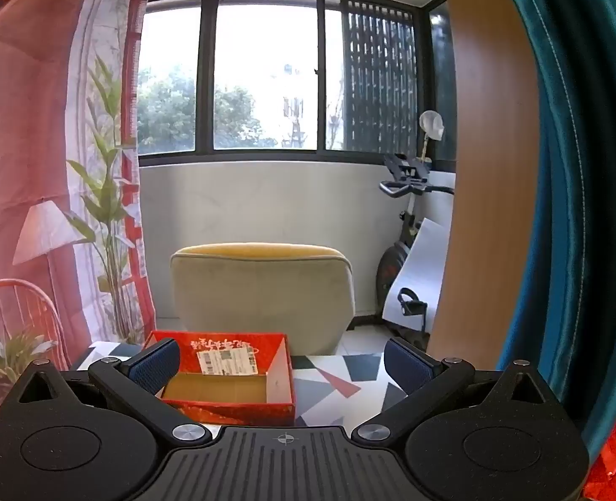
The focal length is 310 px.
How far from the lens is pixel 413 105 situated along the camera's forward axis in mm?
2053

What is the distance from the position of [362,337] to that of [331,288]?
1.26m

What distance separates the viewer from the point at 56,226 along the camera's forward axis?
0.60 m

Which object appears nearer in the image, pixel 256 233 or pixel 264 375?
pixel 264 375

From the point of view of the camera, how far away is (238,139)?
1.89m

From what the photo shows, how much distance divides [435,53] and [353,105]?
77.0 cm

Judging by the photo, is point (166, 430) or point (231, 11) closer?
point (166, 430)

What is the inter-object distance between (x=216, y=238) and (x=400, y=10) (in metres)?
2.18

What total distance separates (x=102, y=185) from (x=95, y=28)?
1.681 ft

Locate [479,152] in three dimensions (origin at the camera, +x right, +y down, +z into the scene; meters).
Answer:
(0.401, -0.230, 0.630)

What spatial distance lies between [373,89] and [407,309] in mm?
1555

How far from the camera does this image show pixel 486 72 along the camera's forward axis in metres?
0.55

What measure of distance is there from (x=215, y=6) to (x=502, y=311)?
2282mm

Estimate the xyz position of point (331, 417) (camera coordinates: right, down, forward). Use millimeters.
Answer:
(55, 345, 592)

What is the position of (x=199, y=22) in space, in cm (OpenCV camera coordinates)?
(-68.8, -155.5, 162.3)

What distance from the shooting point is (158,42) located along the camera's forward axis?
1.61m

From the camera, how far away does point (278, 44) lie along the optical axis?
5.789ft

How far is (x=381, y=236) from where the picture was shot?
2058 mm

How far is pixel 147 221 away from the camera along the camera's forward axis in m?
1.79

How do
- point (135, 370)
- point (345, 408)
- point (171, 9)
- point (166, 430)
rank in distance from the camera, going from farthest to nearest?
point (171, 9) > point (345, 408) > point (135, 370) > point (166, 430)

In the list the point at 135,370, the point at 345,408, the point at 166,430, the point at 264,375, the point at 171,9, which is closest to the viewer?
the point at 166,430

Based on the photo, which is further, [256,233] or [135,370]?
[256,233]

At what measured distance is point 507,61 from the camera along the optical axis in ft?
1.55
